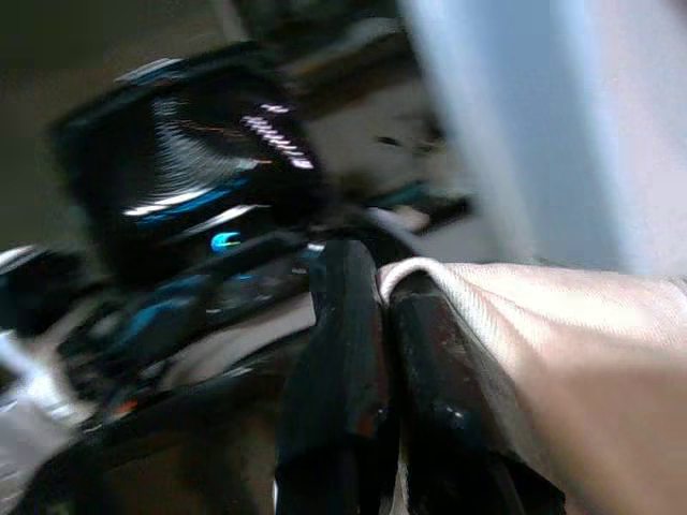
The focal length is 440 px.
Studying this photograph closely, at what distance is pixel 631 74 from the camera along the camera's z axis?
25.2 cm

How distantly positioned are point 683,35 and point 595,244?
13.1 cm

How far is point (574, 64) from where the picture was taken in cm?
25.6

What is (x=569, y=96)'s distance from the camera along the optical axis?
26.7 centimetres

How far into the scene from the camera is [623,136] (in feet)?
0.86

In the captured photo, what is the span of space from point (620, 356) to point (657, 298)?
0.03 metres

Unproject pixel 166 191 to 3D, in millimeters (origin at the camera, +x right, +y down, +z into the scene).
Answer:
(-316, -106, 799)

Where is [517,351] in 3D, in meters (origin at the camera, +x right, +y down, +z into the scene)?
(0.032, 0.018, 0.077)

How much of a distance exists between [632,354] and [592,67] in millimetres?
228

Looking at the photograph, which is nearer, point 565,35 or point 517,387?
point 517,387

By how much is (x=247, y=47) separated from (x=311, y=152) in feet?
0.74

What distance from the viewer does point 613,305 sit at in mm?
96

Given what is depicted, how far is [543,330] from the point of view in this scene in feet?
0.28

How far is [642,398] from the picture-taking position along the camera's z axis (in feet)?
0.26

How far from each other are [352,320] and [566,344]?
4.5 centimetres

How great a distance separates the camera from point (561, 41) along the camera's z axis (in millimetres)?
257

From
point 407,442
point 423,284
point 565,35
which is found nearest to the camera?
point 407,442

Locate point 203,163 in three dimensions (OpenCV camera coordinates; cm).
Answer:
(-24.6, -15.6, 79.1)

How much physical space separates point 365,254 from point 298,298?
817 millimetres

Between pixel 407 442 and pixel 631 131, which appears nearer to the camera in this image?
pixel 407 442

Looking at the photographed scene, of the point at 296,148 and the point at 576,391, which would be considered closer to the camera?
the point at 576,391

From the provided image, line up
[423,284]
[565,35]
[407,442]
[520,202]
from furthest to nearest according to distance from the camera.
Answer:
[520,202] > [565,35] > [423,284] > [407,442]

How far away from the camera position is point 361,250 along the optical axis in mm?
94
